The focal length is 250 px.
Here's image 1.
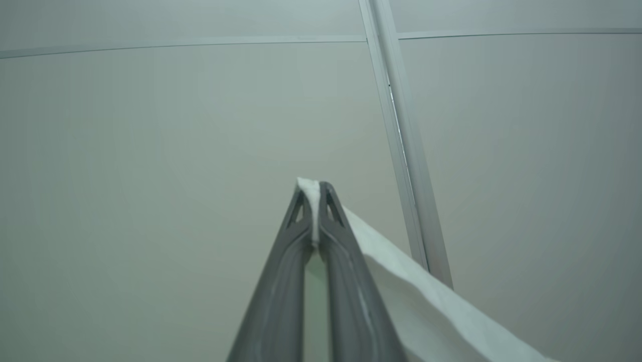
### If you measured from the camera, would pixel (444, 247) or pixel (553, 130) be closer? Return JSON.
{"value": "pixel (444, 247)"}

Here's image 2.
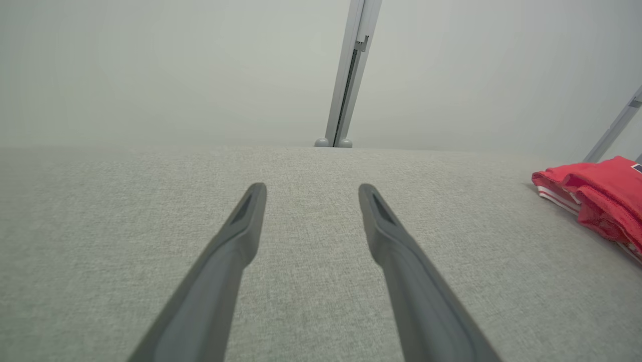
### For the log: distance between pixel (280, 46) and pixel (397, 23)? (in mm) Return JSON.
{"value_mm": 275}

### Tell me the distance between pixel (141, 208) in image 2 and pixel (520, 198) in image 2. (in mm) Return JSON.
{"value_mm": 427}

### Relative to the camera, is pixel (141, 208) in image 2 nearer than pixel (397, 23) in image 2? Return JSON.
{"value": true}

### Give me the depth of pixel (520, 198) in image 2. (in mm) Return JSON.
{"value_mm": 311}

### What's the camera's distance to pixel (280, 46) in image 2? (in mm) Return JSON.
{"value_mm": 534}

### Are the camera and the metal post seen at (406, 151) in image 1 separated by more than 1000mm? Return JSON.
{"value": false}

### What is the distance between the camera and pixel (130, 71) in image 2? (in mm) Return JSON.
{"value_mm": 503}

